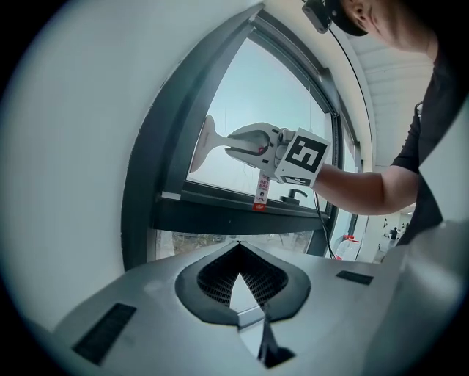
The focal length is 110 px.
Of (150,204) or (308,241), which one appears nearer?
(150,204)

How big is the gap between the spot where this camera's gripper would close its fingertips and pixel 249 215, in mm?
172

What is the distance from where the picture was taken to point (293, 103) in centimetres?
44.2

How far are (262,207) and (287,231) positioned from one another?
0.207m

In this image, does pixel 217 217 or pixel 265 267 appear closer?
pixel 265 267

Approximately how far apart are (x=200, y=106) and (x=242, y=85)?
0.264 m

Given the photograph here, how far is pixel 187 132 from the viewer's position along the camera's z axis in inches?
7.09

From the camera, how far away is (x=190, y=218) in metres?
0.210

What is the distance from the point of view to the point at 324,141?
137 millimetres

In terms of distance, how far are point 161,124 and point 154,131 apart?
0.048 feet

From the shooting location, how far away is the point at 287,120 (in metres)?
0.423

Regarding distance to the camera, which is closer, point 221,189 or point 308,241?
point 221,189

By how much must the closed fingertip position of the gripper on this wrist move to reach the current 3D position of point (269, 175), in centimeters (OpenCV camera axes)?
(5.6, -7.6, 9.8)

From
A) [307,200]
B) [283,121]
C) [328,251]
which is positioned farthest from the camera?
[328,251]

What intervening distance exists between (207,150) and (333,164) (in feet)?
2.577

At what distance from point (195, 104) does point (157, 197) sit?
0.615 ft

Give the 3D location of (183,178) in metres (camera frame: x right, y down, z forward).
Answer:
(-0.093, -0.017, 0.185)

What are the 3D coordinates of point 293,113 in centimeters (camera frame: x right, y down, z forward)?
(28.1, -36.7, 44.5)

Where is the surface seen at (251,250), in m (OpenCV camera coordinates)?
(0.013, 0.054, 0.087)

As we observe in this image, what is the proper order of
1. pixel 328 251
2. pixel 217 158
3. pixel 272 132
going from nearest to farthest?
1. pixel 272 132
2. pixel 217 158
3. pixel 328 251

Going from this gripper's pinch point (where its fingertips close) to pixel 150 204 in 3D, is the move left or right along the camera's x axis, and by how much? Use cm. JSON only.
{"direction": "left", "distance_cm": 14.6}

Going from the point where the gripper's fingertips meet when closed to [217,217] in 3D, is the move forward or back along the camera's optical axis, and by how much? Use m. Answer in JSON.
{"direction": "forward", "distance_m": 0.128}

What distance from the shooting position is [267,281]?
0.067 m

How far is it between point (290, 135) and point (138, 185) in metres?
0.262

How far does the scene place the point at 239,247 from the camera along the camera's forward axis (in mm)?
98

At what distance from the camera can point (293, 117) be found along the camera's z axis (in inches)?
17.51

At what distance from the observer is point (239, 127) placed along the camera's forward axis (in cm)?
32.4
